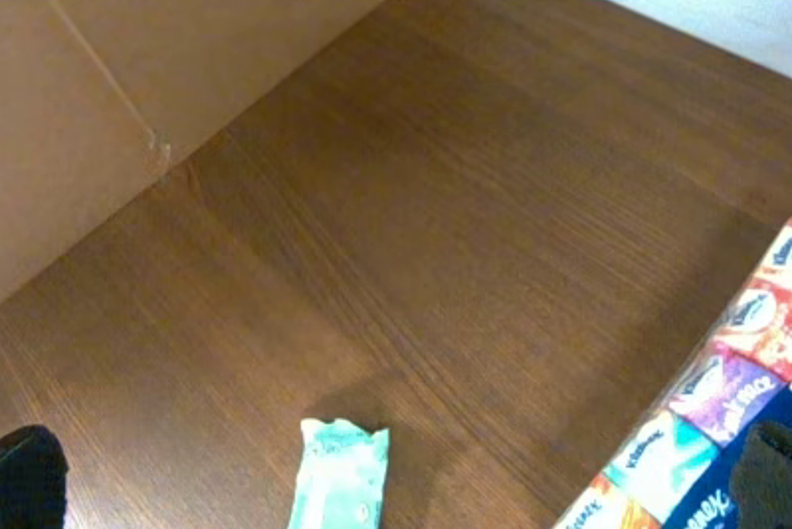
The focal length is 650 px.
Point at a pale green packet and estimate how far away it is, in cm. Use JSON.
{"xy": [333, 528], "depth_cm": 38.2}
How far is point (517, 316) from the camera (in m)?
0.479
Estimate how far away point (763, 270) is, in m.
0.405
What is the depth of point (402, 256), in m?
0.522
